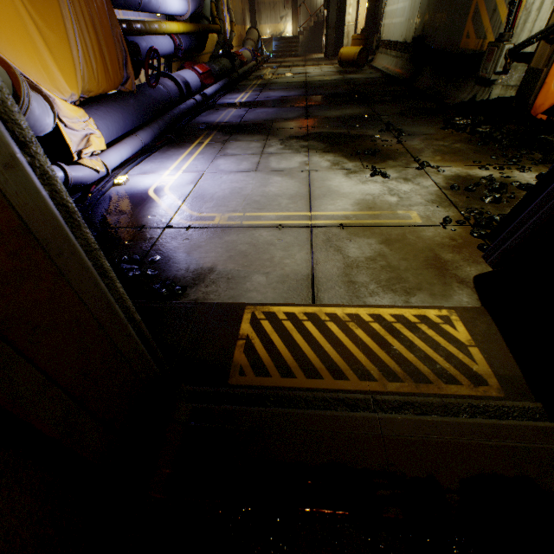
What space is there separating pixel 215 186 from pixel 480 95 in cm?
610

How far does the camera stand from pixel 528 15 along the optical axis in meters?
4.72

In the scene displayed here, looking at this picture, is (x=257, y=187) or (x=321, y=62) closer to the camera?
(x=257, y=187)

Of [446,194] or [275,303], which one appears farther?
[446,194]

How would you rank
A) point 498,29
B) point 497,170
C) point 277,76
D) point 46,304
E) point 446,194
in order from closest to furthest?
point 46,304 < point 446,194 < point 497,170 < point 498,29 < point 277,76

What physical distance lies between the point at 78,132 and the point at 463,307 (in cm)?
471

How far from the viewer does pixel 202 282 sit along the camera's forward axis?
2.21m

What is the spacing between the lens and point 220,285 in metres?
2.17

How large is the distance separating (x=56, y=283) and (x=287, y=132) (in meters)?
5.50

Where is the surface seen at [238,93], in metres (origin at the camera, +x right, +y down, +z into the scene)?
(-1.30, -6.22, 9.36)

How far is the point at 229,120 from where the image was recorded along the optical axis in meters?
6.37

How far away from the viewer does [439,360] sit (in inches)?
60.1

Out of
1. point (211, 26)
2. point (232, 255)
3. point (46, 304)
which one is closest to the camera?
point (46, 304)

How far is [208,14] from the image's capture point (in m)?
10.7

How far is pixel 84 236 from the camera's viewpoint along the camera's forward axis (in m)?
0.81

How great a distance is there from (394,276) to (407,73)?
11097 millimetres

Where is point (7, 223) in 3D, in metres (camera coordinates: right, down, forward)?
(-0.54, -0.11, 0.55)

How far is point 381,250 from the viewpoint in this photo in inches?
94.3

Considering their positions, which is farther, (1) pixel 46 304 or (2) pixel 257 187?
(2) pixel 257 187

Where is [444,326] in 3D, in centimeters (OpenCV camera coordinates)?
(104, 31, 172)

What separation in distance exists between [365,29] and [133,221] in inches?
834

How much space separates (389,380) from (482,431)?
41 cm

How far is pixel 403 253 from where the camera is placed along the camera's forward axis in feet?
7.72
